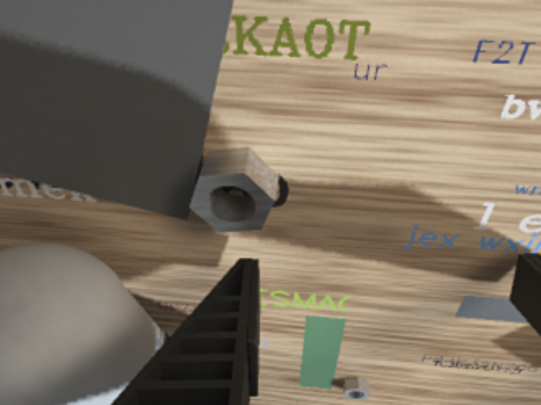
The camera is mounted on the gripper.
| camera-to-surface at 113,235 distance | 14.4 cm |
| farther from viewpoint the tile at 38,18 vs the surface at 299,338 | the surface at 299,338 |
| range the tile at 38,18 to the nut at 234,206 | 6.1 cm |
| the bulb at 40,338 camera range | 11.2 cm |
